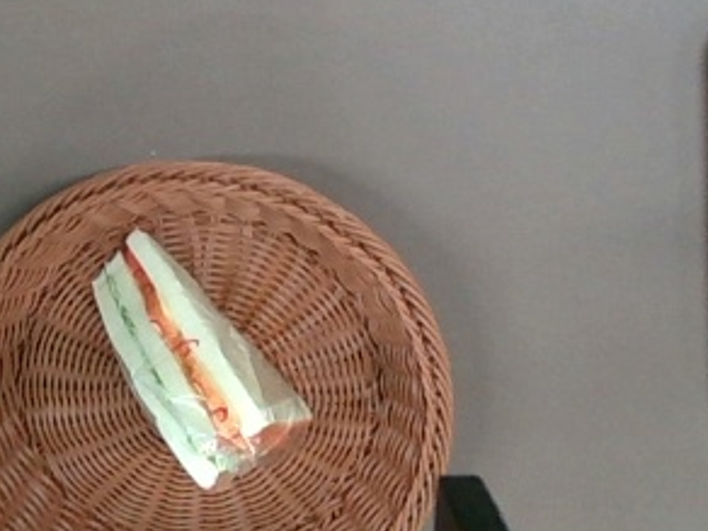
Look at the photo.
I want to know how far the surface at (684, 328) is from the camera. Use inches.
23.6 inches from the camera.
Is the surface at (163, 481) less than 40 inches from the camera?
Yes
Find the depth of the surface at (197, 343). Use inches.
I'd estimate 18.9 inches.
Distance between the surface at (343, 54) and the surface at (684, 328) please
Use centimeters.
My estimate is 27.0 centimeters.
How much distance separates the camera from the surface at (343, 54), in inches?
It's roughly 21.1 inches from the lens.
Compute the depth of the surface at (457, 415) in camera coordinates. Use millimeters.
The surface at (457, 415) sits about 604 millimeters away.
